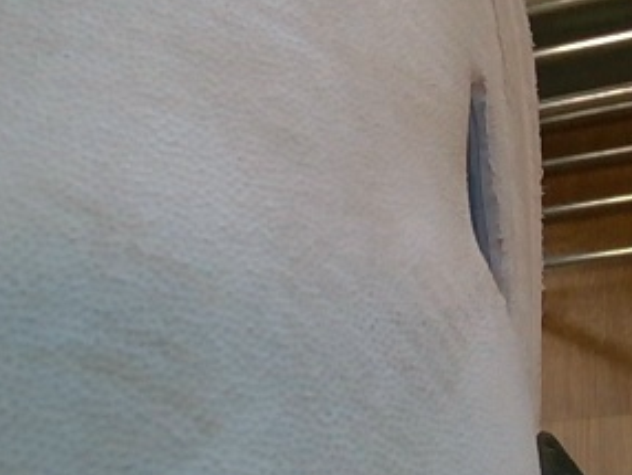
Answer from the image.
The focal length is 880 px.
**What distance is the spot at x=29, y=47 from the camera at? Report lengths in millimeters.**
65 millimetres

**So how much further back is the spot at x=626, y=350 than the spot at x=173, y=122, then? Report lengths in millimeters.**
534 millimetres

**how far is it the spot at x=173, y=122 to the spot at x=365, y=312
Report lengths in millimeters.**
19 millimetres

**Estimate how far from the lens the spot at x=356, y=195 is. Report lengths in millimeters.**
71 millimetres

**From the camera, how far is the spot at x=255, y=341? Report lengths in millimeters.**
62 millimetres

**What's the depth of the spot at x=365, y=312 in this frame? Report lengths in millimeters.**
65 millimetres

**How far from the camera would you say the spot at x=332, y=76 is? Report lengths in millimeters.**
68 millimetres

